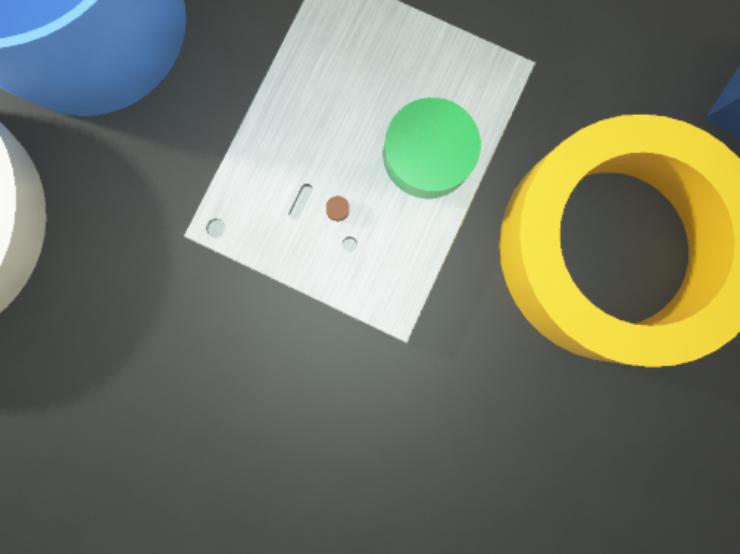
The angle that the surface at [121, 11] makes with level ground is 89°.
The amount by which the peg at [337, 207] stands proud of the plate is 0.008 metres.
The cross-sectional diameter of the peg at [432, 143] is 0.044 metres.
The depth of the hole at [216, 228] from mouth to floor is 0.005 metres.
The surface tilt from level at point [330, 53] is 0°.
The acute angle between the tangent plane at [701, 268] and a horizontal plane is 90°.
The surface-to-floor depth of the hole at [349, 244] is 0.009 metres.
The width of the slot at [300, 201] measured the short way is 0.006 metres.
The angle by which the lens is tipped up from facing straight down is 4°.
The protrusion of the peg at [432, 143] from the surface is 0.023 metres.
